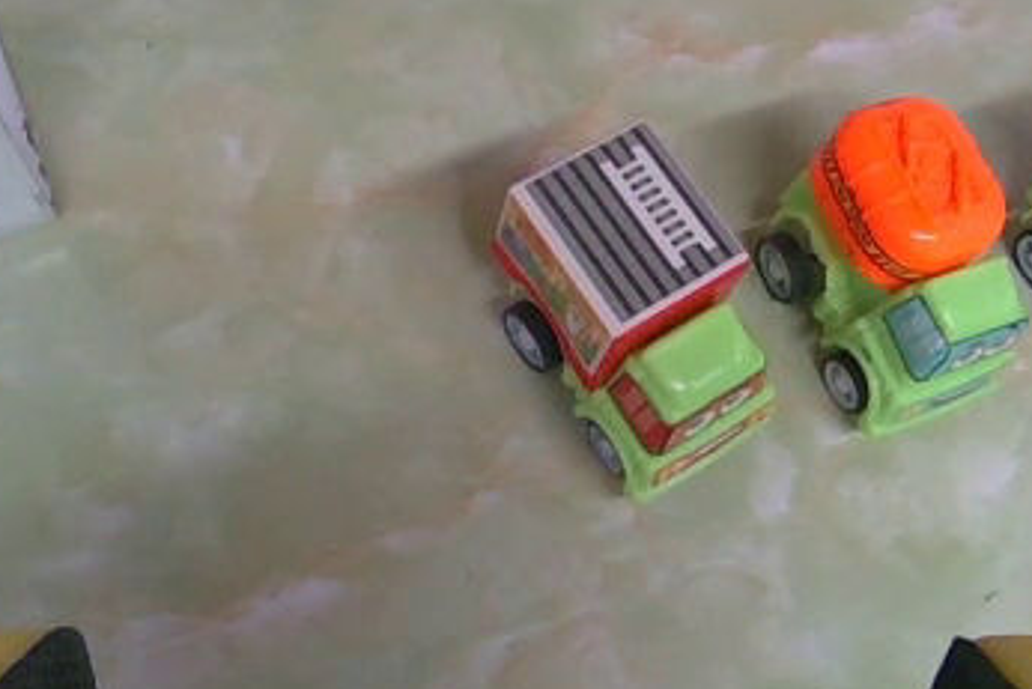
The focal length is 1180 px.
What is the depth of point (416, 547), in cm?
19.0
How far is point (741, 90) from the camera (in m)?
0.233
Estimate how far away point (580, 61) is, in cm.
23.2
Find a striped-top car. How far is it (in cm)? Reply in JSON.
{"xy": [618, 260], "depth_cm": 17.4}
